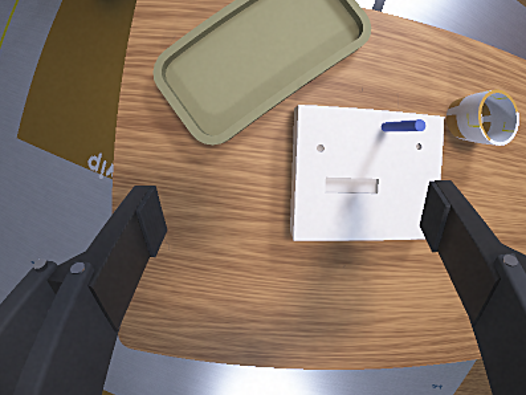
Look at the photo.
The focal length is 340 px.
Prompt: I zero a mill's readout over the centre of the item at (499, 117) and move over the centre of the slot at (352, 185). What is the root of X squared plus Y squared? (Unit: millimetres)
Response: 107 mm.

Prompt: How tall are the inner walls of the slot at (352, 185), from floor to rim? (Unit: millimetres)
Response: 5 mm.

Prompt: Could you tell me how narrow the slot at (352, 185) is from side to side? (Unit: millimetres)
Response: 10 mm.

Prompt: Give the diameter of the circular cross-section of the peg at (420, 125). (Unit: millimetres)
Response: 6 mm.

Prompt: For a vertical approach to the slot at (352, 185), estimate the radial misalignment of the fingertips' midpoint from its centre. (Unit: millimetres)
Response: 44 mm.

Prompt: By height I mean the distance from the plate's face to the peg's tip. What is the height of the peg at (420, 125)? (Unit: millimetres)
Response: 49 mm.

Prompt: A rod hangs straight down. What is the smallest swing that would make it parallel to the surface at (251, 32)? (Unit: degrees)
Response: 90 deg.

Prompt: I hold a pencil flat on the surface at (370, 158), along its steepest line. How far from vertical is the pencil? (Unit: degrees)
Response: 90 deg.

